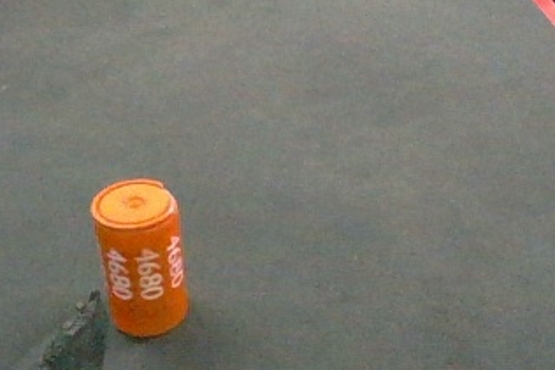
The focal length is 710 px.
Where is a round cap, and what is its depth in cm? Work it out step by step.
Position in the image: (134, 204)
Edge pixels: (92, 203), (171, 203)
Span in the image = 171 - 92 = 79 px
Physical span: about 4.2 cm
Depth = focal length * physical span / span in the image = 710 * 4.2 / 79 = 37.7 cm
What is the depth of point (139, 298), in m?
0.385
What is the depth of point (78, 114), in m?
0.655
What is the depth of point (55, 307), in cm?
42.3
